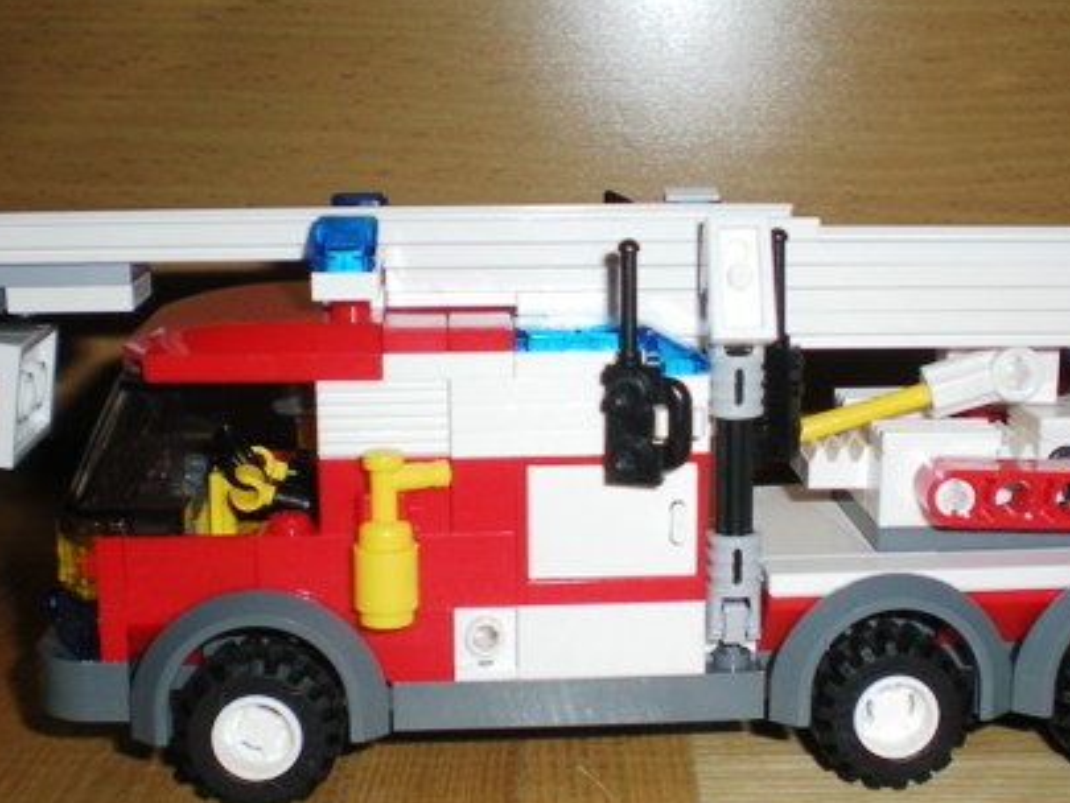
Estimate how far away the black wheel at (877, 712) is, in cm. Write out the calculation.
Edge pixels: (890, 615), (890, 789)
True size ≈ 2.3 cm
Apparent size = 789 − 615 = 174 px
Focal length ≈ 1780 px
Depth = focal length × true size ÷ apparent size = 1780 × 2.3 ÷ 174 = 23.5 cm
